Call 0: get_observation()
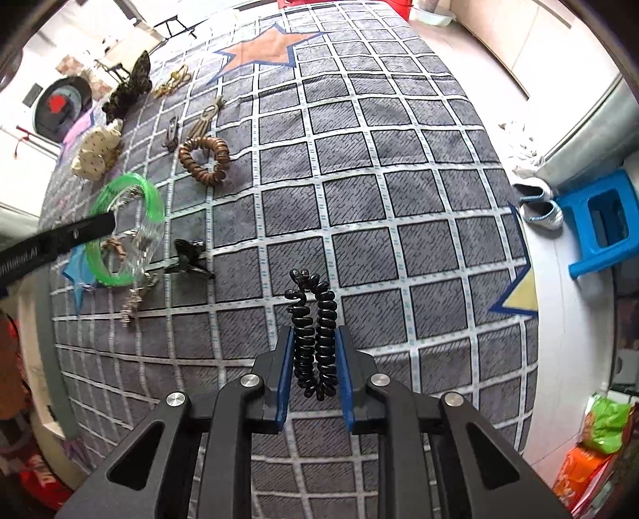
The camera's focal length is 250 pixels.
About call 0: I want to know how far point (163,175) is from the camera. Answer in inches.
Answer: 7.4 inches
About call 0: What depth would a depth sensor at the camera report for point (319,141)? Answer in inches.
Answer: 6.6 inches
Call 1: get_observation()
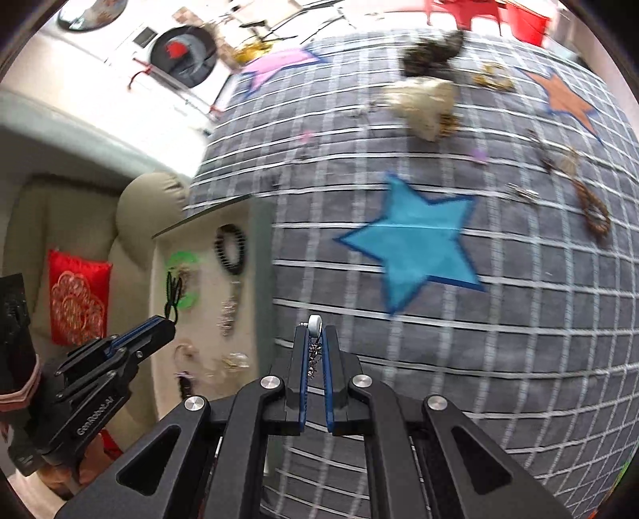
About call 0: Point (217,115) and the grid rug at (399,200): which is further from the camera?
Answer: point (217,115)
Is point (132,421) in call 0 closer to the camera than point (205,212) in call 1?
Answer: yes
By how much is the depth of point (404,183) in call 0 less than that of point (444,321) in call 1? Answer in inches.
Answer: 0.9 inches
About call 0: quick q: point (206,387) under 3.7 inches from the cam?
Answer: no
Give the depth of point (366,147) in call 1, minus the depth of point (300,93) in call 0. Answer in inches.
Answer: 2.1 inches
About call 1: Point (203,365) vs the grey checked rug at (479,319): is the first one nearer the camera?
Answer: no
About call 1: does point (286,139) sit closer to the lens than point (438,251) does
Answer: no
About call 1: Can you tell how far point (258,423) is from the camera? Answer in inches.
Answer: 2.2 inches
